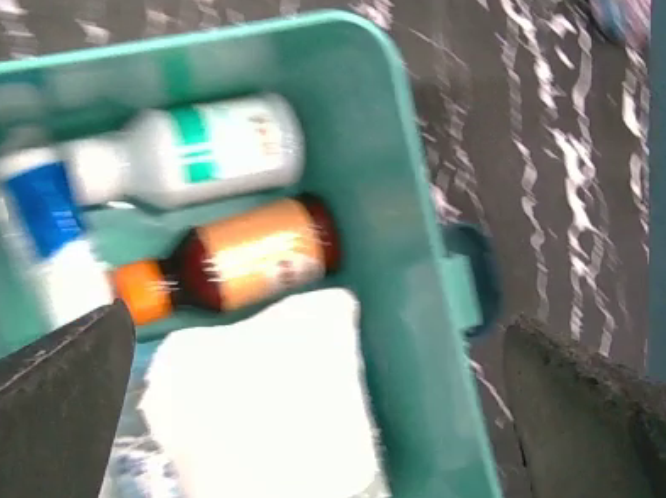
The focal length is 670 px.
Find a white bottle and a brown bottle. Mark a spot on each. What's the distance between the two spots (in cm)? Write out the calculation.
White bottle: at (177, 156), depth ≈ 27.5 cm
Brown bottle: at (229, 263), depth ≈ 28.7 cm
Offset in the image plane ≈ 4.9 cm
Depth offset = 28.7 - 27.5 = 1.2 cm
Straight-line distance = √(offset in the image plane² + depth offset²) = √(4.9² + 1.2²) = 5.0 cm
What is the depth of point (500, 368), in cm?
39.7
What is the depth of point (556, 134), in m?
0.414
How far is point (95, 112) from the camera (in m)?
0.265
